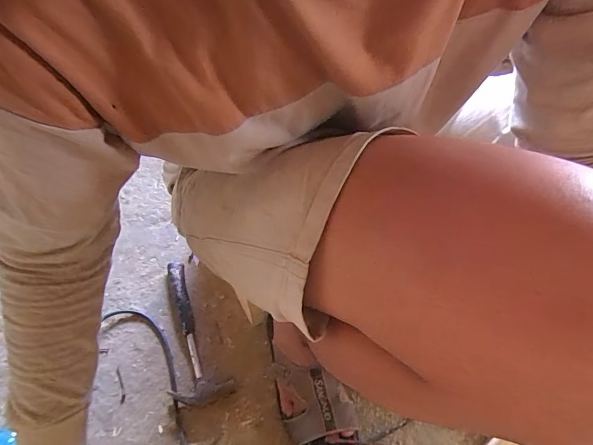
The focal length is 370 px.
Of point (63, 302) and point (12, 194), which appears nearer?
point (12, 194)

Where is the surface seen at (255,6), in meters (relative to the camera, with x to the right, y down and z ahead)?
(-0.020, -0.108, 0.184)

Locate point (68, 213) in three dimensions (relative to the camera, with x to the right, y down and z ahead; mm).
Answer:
(-175, -7, 283)

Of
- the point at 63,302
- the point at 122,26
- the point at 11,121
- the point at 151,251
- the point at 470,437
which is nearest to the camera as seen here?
the point at 122,26

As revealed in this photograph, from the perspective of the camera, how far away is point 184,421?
0.564m

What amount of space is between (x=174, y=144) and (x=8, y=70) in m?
0.095

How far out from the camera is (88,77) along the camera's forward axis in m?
0.197

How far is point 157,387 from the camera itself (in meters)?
0.593

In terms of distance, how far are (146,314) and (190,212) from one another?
0.382 meters

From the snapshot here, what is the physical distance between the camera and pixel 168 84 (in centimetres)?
21.1

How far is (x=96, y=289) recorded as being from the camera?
0.394 meters

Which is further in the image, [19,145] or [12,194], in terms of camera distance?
[12,194]

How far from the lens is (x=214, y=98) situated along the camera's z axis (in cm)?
22.0

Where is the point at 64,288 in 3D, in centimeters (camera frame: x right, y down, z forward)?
(-23.0, 6.5, 36.6)

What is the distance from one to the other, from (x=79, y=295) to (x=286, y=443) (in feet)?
1.237

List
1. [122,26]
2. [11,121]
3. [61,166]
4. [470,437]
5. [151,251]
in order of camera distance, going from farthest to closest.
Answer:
[151,251], [470,437], [61,166], [11,121], [122,26]

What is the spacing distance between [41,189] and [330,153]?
202mm

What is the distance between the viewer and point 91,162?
260 mm

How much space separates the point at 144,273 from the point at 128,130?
1.767 ft

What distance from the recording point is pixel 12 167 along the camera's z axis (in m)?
0.238

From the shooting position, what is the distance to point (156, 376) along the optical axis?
1.978ft

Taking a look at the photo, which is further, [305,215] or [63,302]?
[63,302]

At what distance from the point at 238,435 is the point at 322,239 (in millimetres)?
476
